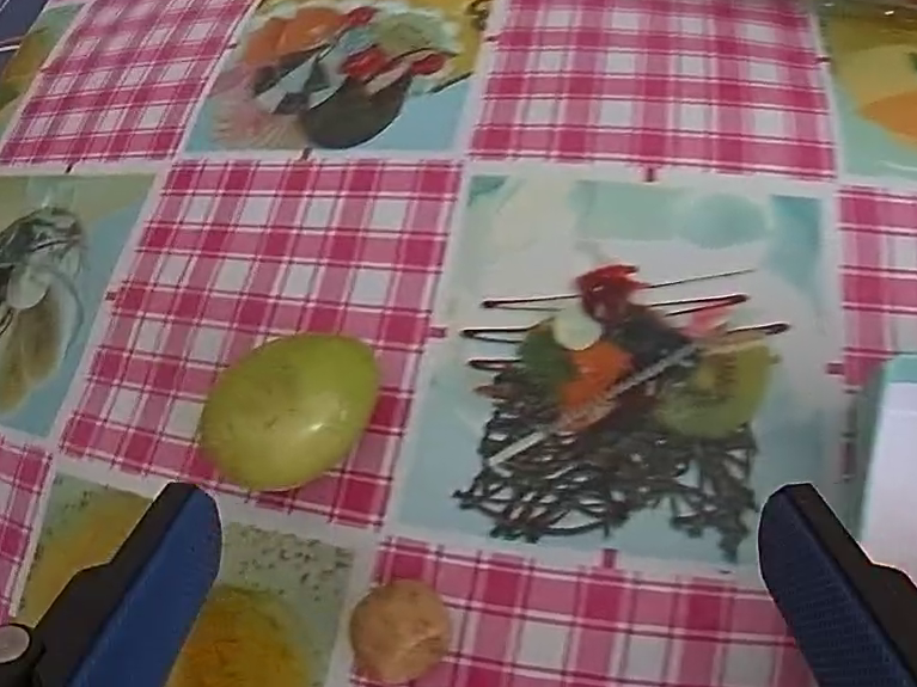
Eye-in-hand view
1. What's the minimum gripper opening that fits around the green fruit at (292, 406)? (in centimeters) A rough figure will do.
4 cm
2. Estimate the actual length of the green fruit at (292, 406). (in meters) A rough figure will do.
0.05 m
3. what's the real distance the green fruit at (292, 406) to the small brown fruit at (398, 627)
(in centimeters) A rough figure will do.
6 cm
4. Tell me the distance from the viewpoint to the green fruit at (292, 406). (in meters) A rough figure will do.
0.18 m
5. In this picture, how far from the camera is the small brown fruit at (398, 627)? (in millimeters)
157 mm
